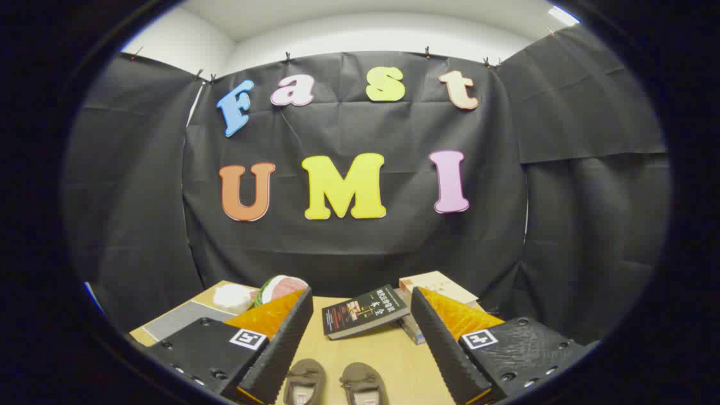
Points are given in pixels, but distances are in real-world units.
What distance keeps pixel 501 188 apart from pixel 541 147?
33.7 centimetres

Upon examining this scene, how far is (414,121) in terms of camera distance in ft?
2.810

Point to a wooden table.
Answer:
(395, 361)

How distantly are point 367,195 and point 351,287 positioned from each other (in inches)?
18.84

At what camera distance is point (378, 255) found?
84.6 centimetres

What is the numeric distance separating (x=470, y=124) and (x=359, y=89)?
22.96 inches

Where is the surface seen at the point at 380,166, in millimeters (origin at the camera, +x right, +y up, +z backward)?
(86, 176, -862)

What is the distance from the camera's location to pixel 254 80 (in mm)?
896

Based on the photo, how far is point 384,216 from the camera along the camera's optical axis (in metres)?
0.857

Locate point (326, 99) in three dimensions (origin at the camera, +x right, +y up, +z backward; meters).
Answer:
(-0.171, 0.574, -0.877)

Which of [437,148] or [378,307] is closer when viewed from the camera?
[378,307]

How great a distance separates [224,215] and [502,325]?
1131 millimetres

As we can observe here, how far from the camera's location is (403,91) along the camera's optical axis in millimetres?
855

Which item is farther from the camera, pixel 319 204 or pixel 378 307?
pixel 319 204

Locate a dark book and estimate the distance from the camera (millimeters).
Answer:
[363, 312], 537 millimeters

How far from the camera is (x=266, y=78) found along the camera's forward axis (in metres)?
0.889

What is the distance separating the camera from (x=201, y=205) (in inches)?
34.35

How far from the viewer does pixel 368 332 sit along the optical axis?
52.2cm

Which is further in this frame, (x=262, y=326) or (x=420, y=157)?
(x=420, y=157)
